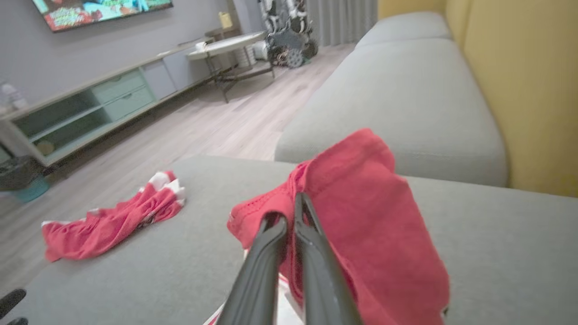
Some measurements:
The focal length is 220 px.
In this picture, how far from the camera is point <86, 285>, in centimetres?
34.7 centimetres.
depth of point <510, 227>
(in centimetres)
27.3 centimetres.
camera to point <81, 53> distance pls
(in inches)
69.0 inches.
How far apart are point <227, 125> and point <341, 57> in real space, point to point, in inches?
67.6 inches.
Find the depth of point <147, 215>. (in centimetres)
40.9 centimetres.
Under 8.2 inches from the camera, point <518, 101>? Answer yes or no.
No.
